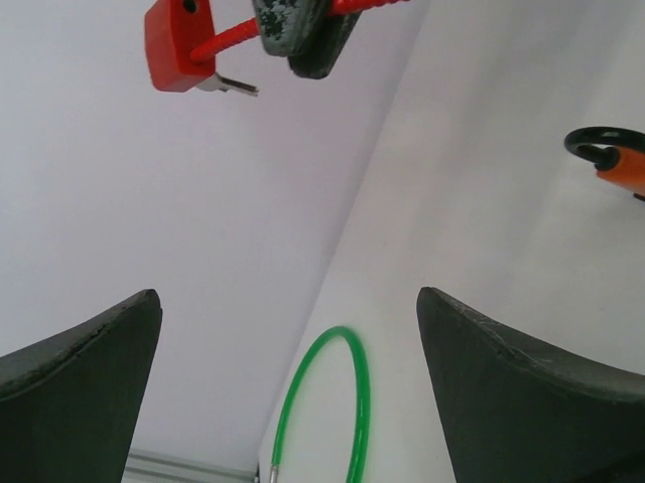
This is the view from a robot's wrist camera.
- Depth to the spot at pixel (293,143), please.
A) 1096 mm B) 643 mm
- B
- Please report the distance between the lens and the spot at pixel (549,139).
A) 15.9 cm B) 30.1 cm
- B
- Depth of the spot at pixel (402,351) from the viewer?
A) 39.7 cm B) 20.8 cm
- A
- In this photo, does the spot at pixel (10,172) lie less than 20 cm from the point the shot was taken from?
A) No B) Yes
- A
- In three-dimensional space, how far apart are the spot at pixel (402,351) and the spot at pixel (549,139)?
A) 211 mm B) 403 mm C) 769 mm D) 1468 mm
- A
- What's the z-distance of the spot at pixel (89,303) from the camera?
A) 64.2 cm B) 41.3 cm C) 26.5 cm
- A
